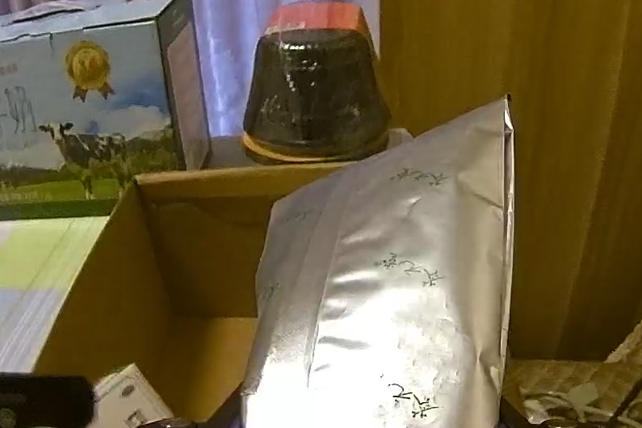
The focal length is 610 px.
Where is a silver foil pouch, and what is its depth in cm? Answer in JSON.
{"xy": [383, 281], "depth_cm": 12.4}
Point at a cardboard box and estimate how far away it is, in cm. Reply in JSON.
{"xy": [65, 99], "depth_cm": 49.7}
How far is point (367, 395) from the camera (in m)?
0.111
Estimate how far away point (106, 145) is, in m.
0.529
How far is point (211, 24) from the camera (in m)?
1.377
